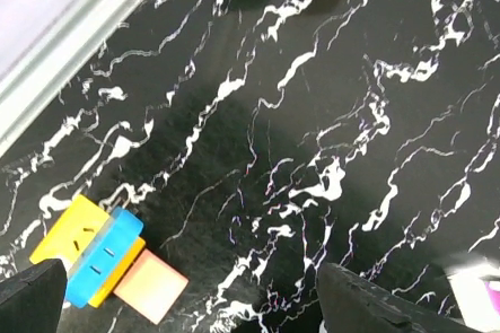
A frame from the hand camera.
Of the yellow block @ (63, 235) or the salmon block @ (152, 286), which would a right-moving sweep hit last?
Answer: the salmon block
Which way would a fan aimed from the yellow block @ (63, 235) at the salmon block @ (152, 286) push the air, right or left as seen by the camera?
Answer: right
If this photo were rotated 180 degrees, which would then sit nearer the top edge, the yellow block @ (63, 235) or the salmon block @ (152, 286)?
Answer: the salmon block
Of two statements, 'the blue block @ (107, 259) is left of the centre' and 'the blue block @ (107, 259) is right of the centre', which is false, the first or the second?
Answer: the second
